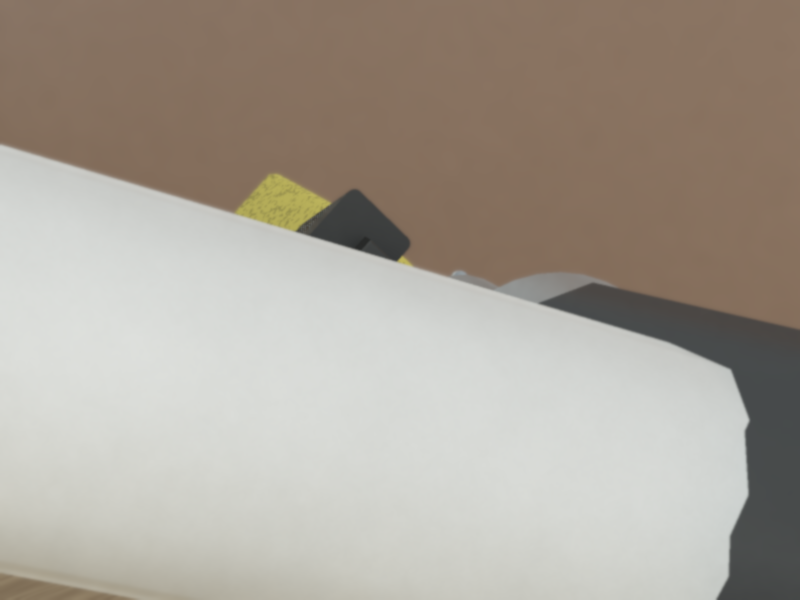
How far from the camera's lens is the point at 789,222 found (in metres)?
2.927

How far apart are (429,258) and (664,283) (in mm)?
538

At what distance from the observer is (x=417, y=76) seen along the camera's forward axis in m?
3.502

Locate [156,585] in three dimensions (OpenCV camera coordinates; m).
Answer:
(-0.042, 0.049, 0.376)

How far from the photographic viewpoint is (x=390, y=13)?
11.583 feet

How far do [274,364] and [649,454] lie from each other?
81 millimetres

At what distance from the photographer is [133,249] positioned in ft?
1.176

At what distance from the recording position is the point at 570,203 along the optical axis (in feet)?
10.710

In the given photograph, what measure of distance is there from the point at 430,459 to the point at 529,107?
294.5 cm

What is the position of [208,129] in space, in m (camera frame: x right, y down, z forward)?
(-0.354, -0.315, 4.008)

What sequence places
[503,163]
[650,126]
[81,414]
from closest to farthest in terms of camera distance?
1. [81,414]
2. [650,126]
3. [503,163]

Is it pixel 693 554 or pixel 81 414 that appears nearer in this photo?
pixel 81 414

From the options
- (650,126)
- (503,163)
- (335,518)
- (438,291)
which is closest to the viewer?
(335,518)

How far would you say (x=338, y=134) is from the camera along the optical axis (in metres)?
3.695

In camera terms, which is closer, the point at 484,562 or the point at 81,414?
the point at 81,414

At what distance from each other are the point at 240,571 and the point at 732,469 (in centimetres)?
10.1

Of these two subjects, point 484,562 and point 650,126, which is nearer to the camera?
point 484,562

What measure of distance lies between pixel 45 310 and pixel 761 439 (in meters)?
0.149

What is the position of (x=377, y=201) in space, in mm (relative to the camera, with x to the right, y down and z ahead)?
(-38, -165, 3639)

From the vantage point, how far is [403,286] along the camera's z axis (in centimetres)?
39.5

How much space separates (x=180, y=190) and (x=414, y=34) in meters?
0.797

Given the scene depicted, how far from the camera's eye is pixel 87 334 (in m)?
0.348

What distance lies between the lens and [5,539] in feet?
1.175
